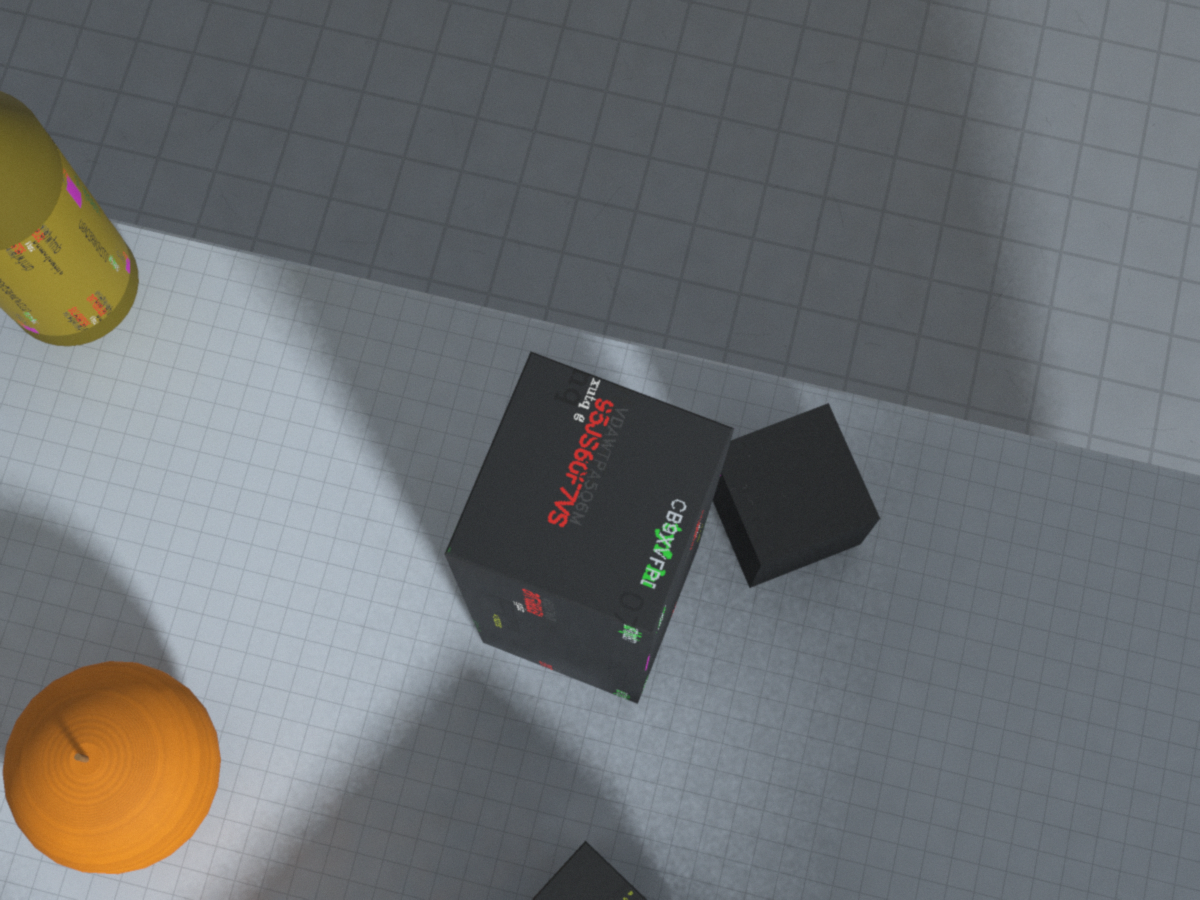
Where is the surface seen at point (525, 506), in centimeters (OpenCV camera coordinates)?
(-2.3, 1.8, 52.9)

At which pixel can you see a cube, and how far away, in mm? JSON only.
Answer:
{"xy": [792, 496], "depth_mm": 674}

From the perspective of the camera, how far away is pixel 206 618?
2.337ft

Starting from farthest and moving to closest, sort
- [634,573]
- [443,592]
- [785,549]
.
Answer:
[443,592] → [785,549] → [634,573]

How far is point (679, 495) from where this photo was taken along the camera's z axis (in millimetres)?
530

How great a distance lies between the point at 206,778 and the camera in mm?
648

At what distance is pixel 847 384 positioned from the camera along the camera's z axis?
1.440 m

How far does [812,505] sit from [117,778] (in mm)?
284

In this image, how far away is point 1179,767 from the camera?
0.698 meters

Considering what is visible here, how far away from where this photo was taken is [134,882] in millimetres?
685

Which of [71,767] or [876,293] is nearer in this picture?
[71,767]

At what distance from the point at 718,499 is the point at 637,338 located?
75.0 cm

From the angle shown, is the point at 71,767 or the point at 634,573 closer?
the point at 634,573

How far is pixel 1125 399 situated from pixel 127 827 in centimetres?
103.8

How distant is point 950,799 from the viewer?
0.694 m

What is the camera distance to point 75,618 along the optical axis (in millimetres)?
712

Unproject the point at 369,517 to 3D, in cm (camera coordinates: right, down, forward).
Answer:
(-9.8, 2.9, 72.4)

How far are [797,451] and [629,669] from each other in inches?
4.86
